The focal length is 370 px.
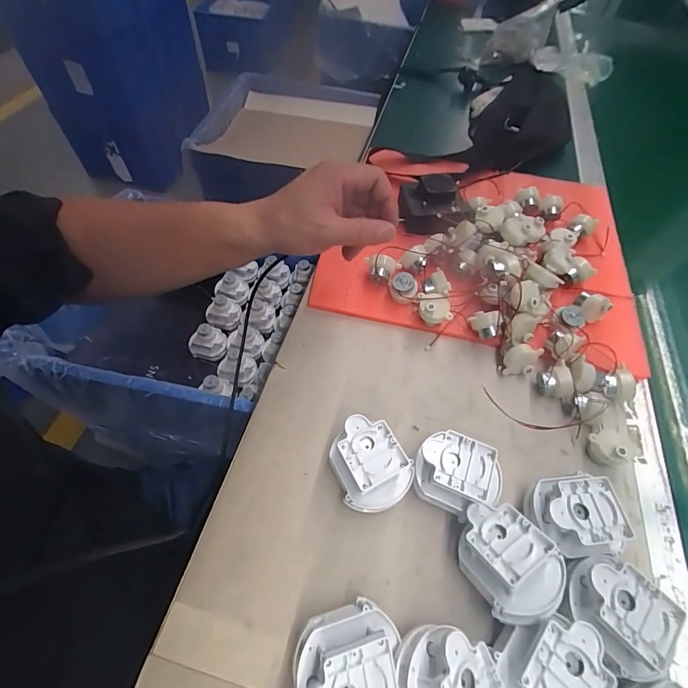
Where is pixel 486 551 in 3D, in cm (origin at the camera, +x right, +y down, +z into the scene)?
(9.9, 14.5, 25.9)

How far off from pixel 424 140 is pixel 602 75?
38.0 centimetres

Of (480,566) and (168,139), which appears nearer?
(480,566)

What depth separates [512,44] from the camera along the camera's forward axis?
32.91 inches

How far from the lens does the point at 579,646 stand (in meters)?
0.231

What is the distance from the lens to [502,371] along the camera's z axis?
0.388 m

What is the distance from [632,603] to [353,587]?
0.613 feet

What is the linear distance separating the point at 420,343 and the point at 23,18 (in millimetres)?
1586

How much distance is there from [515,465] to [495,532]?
0.090 meters

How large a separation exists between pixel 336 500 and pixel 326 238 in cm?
22.1

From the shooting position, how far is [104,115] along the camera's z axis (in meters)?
1.327

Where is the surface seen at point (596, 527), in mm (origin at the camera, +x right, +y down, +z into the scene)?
(183, 134, 270)

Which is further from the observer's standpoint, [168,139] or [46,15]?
[168,139]

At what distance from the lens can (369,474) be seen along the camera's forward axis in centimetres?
28.2

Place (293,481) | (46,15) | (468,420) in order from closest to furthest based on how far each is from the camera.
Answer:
(293,481) → (468,420) → (46,15)

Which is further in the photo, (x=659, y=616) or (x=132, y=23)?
(x=132, y=23)

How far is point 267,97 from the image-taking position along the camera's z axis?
107.8cm

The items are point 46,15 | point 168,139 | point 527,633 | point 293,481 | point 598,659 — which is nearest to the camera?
point 598,659

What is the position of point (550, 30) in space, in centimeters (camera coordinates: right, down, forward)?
(46.6, -70.7, 83.7)

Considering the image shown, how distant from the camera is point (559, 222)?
0.498 metres

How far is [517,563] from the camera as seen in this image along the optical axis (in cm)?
24.9

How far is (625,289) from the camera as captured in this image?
1.488ft

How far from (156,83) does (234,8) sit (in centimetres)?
126.8
